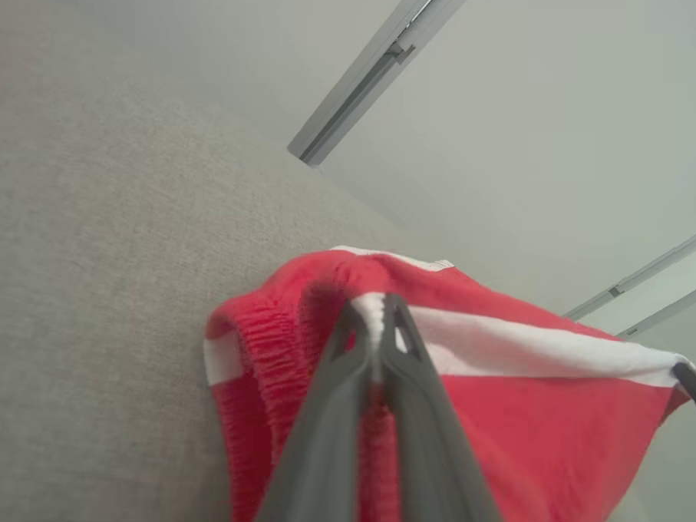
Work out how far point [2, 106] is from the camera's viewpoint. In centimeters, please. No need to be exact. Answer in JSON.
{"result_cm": 16}
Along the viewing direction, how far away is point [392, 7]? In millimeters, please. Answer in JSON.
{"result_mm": 552}
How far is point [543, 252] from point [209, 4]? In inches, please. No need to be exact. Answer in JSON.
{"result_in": 35}
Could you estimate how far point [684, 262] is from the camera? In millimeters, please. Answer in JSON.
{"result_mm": 987}
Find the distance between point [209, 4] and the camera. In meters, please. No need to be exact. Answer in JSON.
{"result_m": 0.52}
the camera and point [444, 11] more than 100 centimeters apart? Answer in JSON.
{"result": false}
